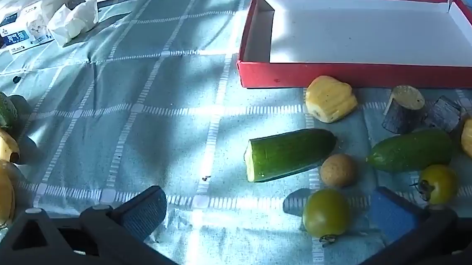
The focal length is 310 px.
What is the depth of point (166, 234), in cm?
21.6
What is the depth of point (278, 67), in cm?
30.0
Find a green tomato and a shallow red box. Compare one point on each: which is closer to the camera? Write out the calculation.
Green tomato: pixel (325, 216), depth ≈ 19.7 cm
Shallow red box: pixel (360, 36), depth ≈ 38.0 cm
Depths: 19.7 < 38.0
Closer: green tomato
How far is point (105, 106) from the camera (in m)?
0.321
